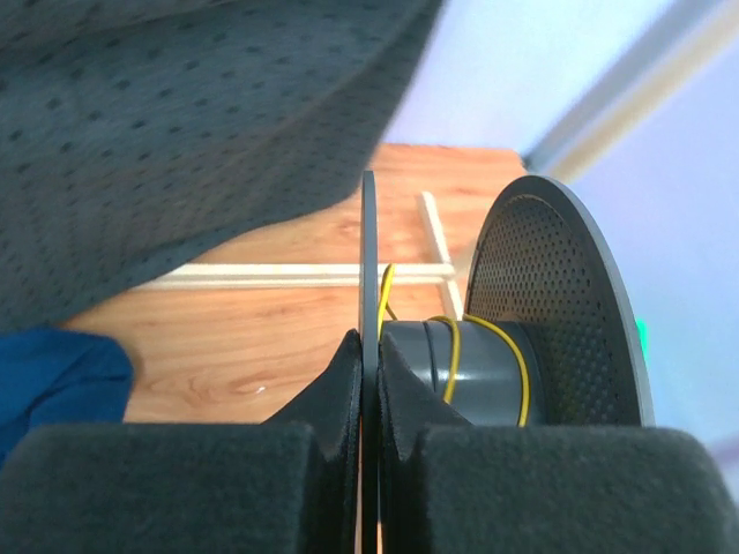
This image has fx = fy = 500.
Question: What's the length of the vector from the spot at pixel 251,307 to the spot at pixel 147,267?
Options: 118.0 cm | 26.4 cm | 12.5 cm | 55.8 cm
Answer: 12.5 cm

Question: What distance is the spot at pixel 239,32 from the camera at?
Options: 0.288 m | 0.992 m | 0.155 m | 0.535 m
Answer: 0.288 m

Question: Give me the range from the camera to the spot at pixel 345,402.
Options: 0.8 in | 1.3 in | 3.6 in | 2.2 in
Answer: 3.6 in

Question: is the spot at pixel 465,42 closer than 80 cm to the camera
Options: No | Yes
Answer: Yes

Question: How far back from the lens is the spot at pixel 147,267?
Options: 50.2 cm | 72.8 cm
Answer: 50.2 cm

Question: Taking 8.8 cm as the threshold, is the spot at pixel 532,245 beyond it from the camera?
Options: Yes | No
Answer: Yes

